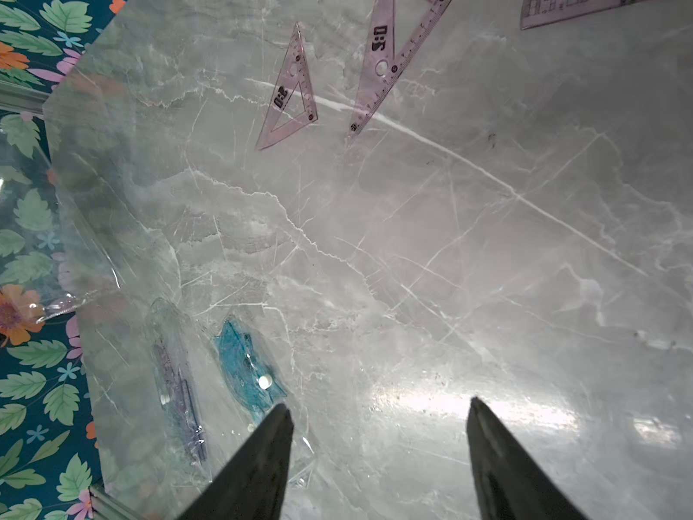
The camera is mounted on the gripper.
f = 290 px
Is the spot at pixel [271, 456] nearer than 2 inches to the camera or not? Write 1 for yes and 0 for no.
0
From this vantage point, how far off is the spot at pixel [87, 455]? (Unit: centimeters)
About 66.9 centimeters.
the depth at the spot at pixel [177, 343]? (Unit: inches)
It's about 16.3 inches away.
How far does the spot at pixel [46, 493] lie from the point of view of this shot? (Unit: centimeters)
Roughly 62.1 centimeters from the viewpoint.
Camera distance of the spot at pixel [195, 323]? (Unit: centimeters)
About 38.7 centimeters from the camera.
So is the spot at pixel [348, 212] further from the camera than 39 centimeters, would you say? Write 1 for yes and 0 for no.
0
